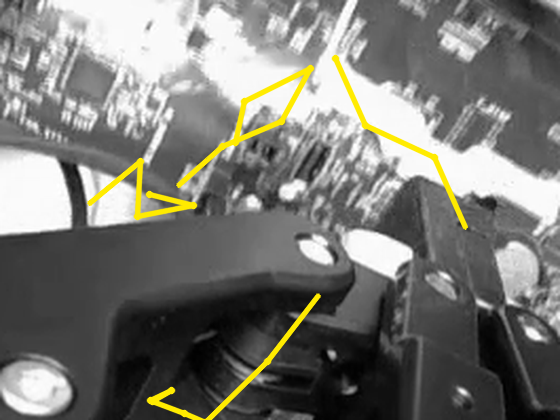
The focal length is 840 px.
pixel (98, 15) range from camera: 0.215 m.
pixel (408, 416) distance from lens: 0.084 m.
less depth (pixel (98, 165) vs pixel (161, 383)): Pixel (161, 383).
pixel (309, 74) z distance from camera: 0.216 m.
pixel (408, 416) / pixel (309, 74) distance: 0.143 m.
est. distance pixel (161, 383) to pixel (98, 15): 0.135 m.
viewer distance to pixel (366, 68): 0.214 m.
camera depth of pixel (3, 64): 0.223 m.
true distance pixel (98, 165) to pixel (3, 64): 0.034 m.
